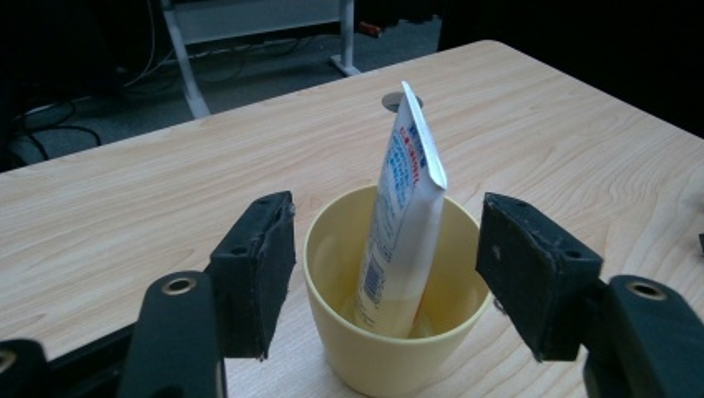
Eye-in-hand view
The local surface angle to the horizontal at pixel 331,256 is 84°.
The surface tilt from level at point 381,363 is 86°.
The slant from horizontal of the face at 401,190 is 69°.
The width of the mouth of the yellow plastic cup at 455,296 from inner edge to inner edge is 80 millimetres.
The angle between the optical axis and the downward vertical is 44°.
